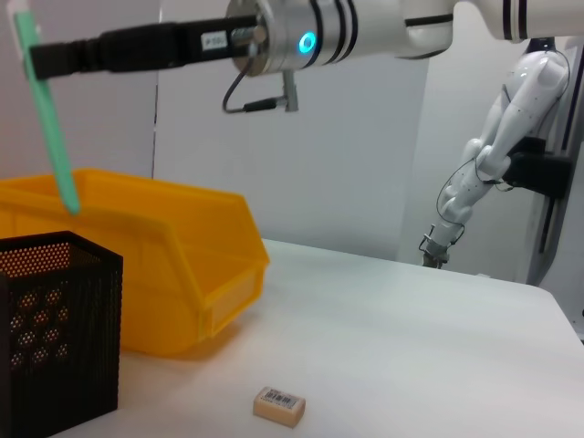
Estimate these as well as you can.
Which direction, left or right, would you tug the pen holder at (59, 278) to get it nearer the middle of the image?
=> Right.
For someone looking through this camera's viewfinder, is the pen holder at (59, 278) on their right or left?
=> Left.
